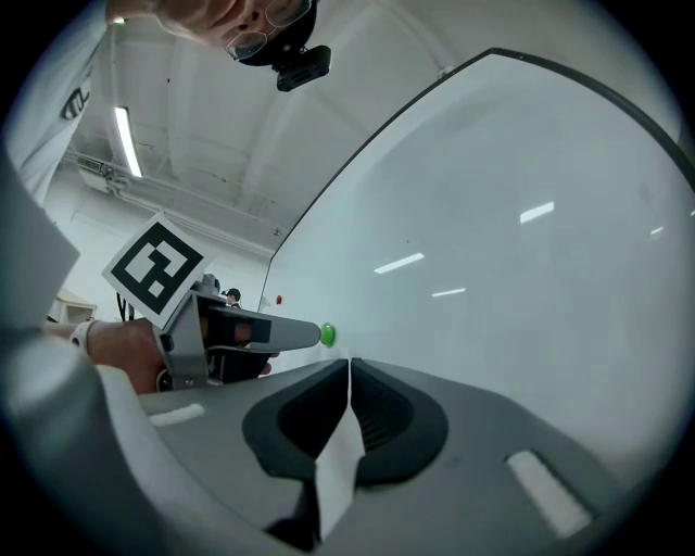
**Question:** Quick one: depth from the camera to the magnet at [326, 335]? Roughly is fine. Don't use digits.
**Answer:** two hundred nine millimetres

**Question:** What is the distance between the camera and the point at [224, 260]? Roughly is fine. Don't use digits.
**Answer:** two thousand eight hundred nineteen millimetres

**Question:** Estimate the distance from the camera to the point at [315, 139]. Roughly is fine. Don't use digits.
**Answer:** one thousand eight hundred ninety-six millimetres

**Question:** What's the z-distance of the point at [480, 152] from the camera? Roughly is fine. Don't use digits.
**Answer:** one hundred four millimetres

